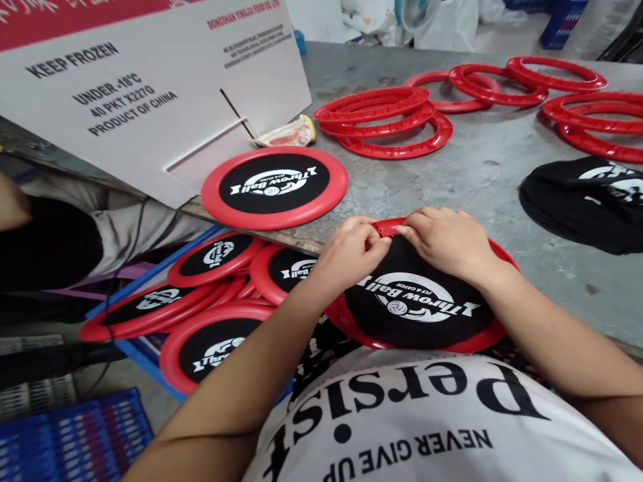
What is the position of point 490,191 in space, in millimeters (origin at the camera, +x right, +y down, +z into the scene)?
(342, -134, 365)

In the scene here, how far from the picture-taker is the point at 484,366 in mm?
162

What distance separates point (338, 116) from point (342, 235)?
0.44 m

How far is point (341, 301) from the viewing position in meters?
0.35

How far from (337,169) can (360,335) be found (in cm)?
42.4

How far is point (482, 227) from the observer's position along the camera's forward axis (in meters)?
0.21

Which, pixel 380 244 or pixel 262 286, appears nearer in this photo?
pixel 380 244

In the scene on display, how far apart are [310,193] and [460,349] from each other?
0.43m

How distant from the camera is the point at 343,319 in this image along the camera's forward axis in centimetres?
35.7

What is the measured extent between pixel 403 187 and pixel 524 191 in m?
0.24

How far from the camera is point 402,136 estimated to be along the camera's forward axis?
0.50m

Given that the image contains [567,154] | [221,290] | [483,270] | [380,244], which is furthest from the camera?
[221,290]

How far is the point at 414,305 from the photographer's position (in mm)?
289

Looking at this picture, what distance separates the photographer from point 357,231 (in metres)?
0.26

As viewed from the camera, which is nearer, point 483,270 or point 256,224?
point 483,270

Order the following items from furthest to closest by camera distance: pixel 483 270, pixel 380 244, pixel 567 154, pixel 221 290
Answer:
pixel 221 290
pixel 567 154
pixel 380 244
pixel 483 270

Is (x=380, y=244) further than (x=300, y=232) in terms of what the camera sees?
No

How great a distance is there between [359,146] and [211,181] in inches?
13.34

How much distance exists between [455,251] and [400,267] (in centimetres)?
9.8

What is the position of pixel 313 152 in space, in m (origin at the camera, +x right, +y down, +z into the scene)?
(-0.014, -0.251, 0.469)

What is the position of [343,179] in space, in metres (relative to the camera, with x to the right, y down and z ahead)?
(0.048, -0.170, 0.445)

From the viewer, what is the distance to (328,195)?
0.43m

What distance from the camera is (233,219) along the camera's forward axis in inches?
17.60
